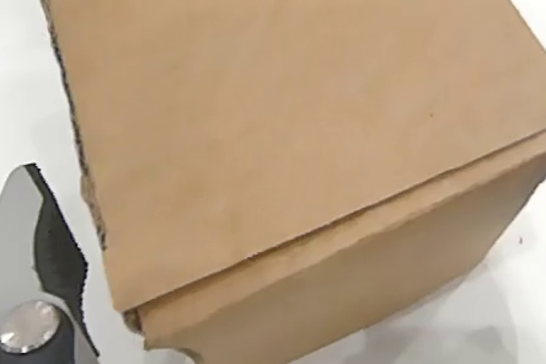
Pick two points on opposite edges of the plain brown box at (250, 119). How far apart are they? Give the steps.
Real size ~ 8.0 cm
Endpoints: (82, 178), (527, 24)
Size in the image = sqrt((527 - 82)**2 + (178 - 24)**2) = 471 px
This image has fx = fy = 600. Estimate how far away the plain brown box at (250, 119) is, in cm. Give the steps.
Distance = focal length * real size / size in the image = 600 * 8.0 / 471 = 10.2 cm
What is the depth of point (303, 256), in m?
0.091
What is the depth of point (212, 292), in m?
0.090
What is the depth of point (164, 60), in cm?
10.7
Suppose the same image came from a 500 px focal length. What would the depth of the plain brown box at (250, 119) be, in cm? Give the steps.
Distance = focal length * real size / size in the image = 500 * 8.0 / 471 = 8.5 cm
